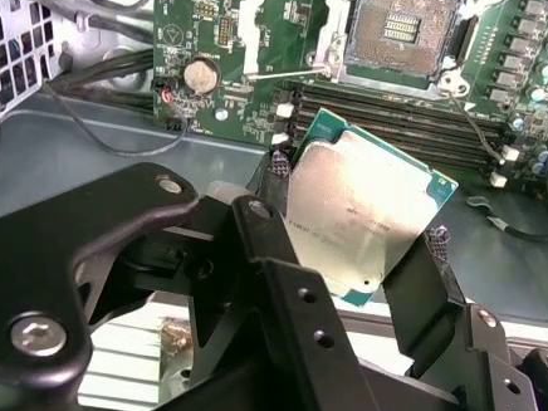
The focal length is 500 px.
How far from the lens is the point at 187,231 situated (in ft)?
0.350

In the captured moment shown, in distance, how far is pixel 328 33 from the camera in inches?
11.42

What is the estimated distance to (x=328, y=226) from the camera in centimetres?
15.3

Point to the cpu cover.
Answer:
[254,15]

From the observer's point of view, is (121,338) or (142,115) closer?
(142,115)

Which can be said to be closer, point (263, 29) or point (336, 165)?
point (336, 165)

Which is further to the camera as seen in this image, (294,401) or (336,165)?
(336,165)

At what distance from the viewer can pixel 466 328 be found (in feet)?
0.370

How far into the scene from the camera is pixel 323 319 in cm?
8.4

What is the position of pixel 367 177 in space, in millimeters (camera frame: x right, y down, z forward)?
(27, -8, 143)

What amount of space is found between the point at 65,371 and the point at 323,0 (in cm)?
27.1

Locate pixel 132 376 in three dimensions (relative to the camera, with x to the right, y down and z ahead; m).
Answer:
(-0.145, 0.176, 0.512)

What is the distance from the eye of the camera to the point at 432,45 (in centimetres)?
29.3

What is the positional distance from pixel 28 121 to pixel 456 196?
0.282 m

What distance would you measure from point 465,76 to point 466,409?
25.7 cm

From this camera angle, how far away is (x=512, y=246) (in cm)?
29.1

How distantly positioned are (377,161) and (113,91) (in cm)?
25.5

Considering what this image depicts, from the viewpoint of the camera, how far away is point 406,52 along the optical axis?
29.6 cm
